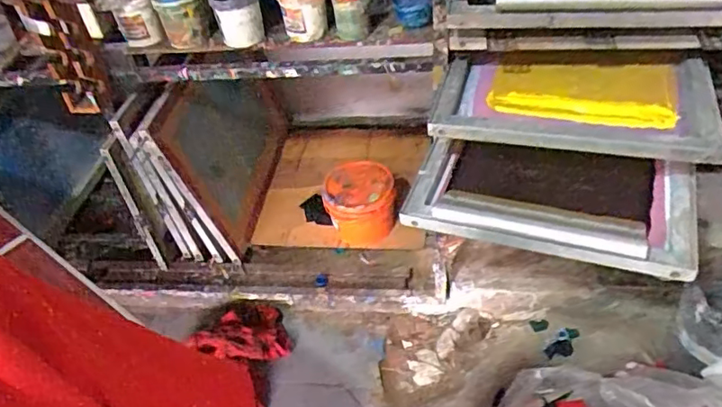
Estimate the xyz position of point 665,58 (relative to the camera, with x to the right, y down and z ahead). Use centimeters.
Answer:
(56.2, -26.7, 108.2)

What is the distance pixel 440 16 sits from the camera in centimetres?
106.6

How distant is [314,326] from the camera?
1780 millimetres

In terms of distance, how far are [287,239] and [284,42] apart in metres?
0.628

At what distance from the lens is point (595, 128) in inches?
38.62

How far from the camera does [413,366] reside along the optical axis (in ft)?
5.375

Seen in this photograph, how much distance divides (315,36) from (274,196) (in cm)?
69.9

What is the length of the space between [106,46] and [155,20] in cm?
20.1

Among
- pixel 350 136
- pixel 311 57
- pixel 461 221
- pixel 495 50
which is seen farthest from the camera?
pixel 350 136

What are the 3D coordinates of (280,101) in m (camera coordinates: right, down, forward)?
(-0.320, -0.406, 2.326)

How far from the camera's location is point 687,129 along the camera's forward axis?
3.044 feet

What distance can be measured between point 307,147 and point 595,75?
1183 mm

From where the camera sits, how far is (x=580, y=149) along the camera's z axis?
0.979m

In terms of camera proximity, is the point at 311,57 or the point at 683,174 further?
the point at 311,57

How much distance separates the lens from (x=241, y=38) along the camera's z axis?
142.5cm

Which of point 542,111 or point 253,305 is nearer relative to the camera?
point 542,111

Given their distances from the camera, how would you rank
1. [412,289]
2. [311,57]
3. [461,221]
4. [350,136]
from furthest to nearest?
[350,136]
[412,289]
[311,57]
[461,221]

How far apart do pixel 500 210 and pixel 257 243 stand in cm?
106.2

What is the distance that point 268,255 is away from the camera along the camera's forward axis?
6.092 feet

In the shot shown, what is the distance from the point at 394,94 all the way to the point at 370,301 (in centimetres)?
77.1

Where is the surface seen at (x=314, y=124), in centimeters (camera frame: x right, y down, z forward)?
(-18.5, -31.5, 234.2)

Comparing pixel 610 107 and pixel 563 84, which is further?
pixel 563 84

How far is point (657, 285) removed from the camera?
1549 mm
